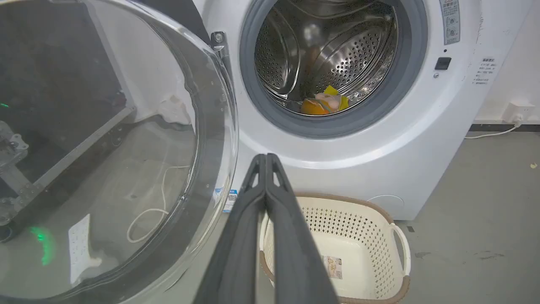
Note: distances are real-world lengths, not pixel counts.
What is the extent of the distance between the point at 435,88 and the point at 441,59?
5.5cm

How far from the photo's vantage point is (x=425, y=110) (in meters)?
0.416

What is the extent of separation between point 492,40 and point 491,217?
0.610 m

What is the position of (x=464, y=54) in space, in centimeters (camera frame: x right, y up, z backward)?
(34.6, 16.5, -34.2)

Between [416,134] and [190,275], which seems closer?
[416,134]

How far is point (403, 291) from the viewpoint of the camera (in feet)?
1.168

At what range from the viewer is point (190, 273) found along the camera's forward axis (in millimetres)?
554

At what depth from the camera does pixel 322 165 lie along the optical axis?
1.707 ft

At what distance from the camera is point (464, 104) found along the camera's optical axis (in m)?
0.380

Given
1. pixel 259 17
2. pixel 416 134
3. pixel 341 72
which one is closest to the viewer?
pixel 259 17

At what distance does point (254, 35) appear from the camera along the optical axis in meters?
0.370

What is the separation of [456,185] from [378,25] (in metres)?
0.636

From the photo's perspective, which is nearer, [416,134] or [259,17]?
[259,17]

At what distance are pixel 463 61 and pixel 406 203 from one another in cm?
37.7

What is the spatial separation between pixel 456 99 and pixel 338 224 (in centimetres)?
40.9

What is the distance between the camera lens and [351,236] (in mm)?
589

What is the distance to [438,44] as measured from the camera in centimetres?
34.5

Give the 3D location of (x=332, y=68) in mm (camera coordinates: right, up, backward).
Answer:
(231, 286, -737)

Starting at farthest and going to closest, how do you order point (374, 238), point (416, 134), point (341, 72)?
point (341, 72), point (374, 238), point (416, 134)

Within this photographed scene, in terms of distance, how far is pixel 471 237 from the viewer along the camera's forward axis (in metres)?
0.577

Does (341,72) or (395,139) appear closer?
(395,139)

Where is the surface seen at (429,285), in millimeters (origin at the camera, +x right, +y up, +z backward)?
(406, -346, -495)

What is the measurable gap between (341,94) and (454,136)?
348 mm
